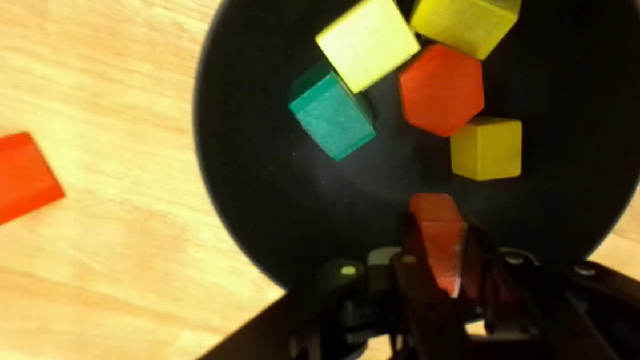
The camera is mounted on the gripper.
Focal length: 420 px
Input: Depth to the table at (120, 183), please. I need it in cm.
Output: 24.0 centimetres.
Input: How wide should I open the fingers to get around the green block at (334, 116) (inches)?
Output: 1.3 inches.
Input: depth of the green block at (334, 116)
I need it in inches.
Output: 7.1 inches.
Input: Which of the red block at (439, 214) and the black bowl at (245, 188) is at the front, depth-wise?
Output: The red block.
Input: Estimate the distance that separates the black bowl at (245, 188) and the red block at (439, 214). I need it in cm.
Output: 8.6 centimetres.
